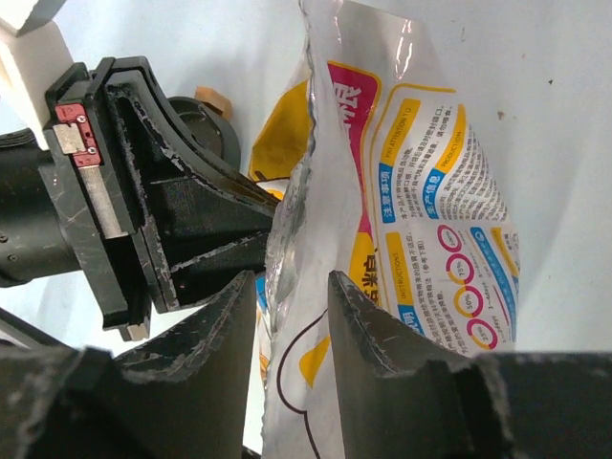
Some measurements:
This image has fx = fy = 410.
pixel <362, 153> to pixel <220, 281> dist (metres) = 0.095
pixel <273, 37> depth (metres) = 0.465
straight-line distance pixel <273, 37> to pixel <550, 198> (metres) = 0.330
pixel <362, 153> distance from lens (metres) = 0.209
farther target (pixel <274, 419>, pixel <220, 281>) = pixel <220, 281>
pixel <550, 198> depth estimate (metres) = 0.359
